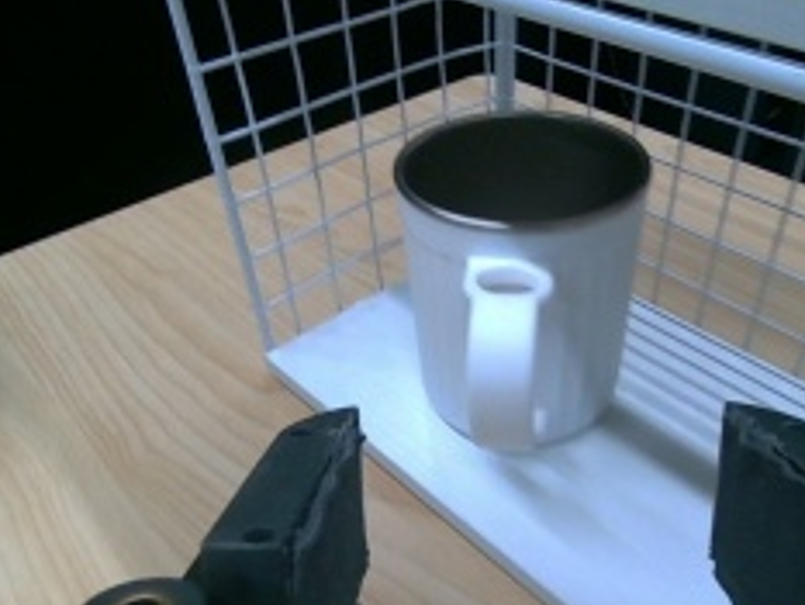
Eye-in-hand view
| required jaw opening for the mug | 0.079 metres |
| the mug longest dimension | 0.127 metres |
| the mug observed depth | 0.298 metres |
